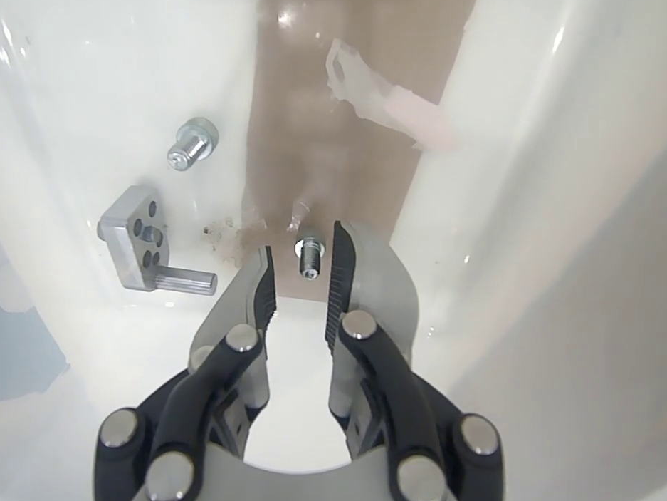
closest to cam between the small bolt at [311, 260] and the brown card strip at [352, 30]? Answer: the brown card strip
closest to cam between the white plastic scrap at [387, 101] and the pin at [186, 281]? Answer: the white plastic scrap
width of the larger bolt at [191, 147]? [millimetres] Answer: 13 millimetres
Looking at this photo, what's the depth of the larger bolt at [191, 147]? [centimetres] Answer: 10.7 centimetres
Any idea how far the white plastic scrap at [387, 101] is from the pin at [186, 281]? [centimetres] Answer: 10.2 centimetres
